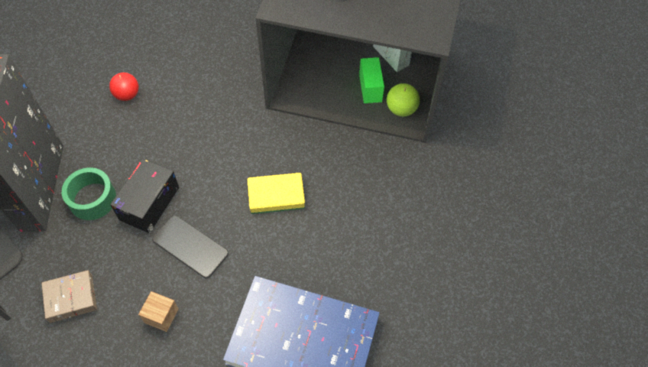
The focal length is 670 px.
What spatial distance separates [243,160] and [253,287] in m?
0.306

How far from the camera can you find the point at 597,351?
1.243m

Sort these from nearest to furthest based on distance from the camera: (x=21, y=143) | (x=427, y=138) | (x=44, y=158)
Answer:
(x=21, y=143), (x=44, y=158), (x=427, y=138)

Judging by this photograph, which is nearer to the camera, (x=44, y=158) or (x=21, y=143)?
(x=21, y=143)

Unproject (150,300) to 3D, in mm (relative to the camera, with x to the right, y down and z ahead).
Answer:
(-318, 216, 1235)

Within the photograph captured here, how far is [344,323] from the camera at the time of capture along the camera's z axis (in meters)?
1.233

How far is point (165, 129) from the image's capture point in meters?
1.482

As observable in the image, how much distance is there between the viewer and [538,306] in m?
1.285

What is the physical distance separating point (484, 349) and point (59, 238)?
0.860 m

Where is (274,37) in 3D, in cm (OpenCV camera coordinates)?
(-10.4, -30.7, 141.1)

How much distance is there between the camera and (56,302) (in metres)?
1.254

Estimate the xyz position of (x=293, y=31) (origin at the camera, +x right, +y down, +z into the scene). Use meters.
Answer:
(-0.073, -0.356, 1.577)

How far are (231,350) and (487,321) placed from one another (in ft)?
1.579

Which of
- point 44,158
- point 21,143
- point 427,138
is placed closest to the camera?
point 21,143

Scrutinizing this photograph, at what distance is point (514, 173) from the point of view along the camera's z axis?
56.40 inches

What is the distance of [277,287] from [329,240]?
15.5cm

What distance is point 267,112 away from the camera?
1508mm

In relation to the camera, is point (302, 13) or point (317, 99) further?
point (317, 99)

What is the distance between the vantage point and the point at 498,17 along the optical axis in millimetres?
1657

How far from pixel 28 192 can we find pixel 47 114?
0.289 metres

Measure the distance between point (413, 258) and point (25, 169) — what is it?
30.04 inches

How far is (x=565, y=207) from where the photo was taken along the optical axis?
1.393 metres
